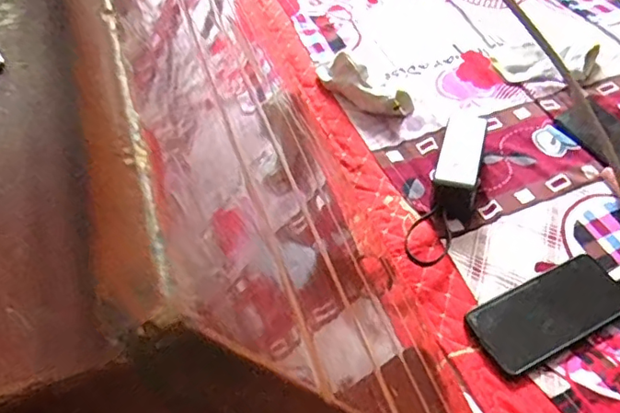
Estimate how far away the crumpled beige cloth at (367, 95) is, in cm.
76.6
